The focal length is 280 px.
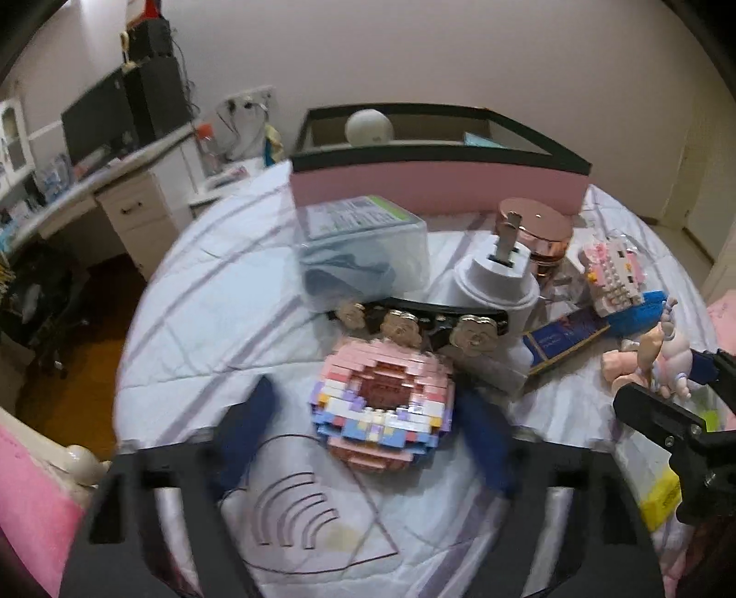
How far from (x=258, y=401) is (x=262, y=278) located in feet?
0.30

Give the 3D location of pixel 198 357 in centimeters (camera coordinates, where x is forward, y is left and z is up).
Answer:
(13.0, 8.5, -2.8)

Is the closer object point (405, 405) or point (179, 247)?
point (405, 405)

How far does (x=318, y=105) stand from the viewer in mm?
1039

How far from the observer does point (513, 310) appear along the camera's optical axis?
9.5cm

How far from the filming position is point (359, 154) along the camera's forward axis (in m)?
0.18

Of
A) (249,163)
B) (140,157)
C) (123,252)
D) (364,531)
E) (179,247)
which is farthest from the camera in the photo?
(123,252)

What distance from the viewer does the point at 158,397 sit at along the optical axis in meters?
0.11

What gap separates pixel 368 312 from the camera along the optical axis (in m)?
0.12

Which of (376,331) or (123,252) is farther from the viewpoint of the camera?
(123,252)

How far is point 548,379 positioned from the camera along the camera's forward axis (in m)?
0.11

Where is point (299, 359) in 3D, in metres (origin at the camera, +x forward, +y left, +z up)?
(0.128, 0.028, -0.026)

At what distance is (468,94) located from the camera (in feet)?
3.38

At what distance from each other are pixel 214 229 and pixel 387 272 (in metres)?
0.17

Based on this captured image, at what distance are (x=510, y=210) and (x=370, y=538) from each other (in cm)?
15.9

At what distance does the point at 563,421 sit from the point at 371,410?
89 mm

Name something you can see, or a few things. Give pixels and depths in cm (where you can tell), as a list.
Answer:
- white plug adapter (496,277): 9.4 cm
- figurine (661,354)
- striped bed sheet (208,323): 14.5 cm
- flowered black band (415,323)
- clear container (362,247)

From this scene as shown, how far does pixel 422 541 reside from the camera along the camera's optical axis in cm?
7.1
